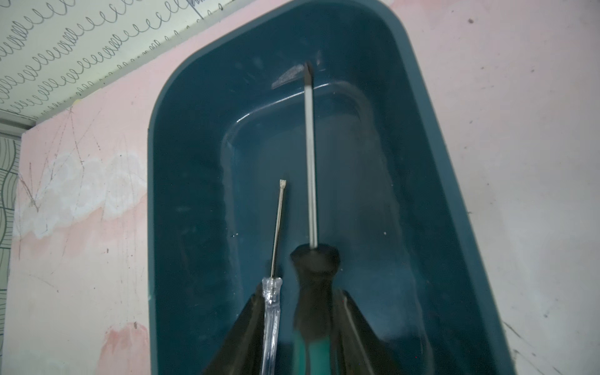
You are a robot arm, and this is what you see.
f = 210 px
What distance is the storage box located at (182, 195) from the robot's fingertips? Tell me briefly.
Around 11.0 centimetres to the storage box located at (182, 195).
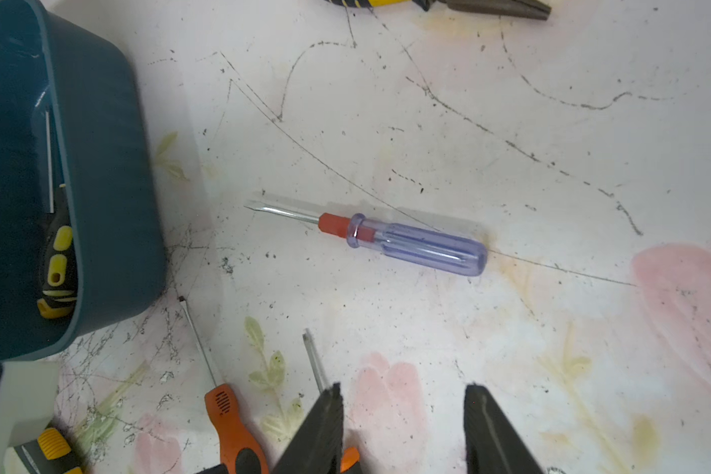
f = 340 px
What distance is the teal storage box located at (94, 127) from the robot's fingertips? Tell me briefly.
Around 28.3 centimetres to the teal storage box.
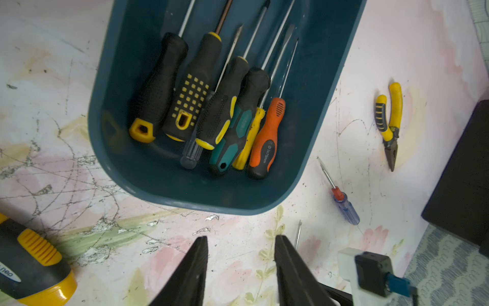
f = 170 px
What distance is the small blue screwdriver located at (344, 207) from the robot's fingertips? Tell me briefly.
Around 26.7 centimetres to the small blue screwdriver.
